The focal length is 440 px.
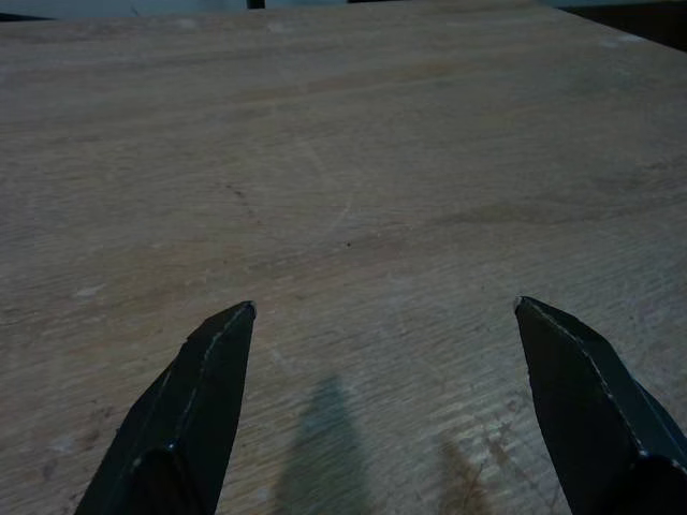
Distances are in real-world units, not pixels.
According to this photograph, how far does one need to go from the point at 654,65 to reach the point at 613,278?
0.334 metres

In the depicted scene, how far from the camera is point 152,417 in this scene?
6.7cm

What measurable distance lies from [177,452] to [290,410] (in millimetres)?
74

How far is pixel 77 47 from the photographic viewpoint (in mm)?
384

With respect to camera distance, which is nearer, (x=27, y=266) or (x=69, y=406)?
(x=69, y=406)

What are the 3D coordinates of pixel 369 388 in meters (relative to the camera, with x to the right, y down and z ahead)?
(0.006, 0.043, 0.141)

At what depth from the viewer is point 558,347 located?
0.288ft

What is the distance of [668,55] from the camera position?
42.8cm

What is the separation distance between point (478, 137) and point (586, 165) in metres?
0.067

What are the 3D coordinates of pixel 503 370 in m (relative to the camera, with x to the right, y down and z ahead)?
(0.052, 0.039, 0.148)

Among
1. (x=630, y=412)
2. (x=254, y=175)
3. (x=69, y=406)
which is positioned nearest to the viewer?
(x=630, y=412)

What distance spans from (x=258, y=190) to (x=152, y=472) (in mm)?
178

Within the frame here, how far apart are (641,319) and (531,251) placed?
4.9 centimetres

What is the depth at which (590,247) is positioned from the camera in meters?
0.201

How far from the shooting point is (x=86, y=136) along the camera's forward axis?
264 millimetres

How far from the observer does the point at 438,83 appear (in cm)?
35.3

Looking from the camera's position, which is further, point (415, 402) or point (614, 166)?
point (614, 166)

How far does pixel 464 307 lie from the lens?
6.63 inches

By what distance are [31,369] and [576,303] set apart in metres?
0.199

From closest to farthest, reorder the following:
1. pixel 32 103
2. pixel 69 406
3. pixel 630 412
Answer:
pixel 630 412 → pixel 69 406 → pixel 32 103

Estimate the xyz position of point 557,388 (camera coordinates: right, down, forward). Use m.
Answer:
(0.041, 0.027, 0.086)

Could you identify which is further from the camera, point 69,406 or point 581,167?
point 581,167

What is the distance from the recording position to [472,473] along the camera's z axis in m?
0.122
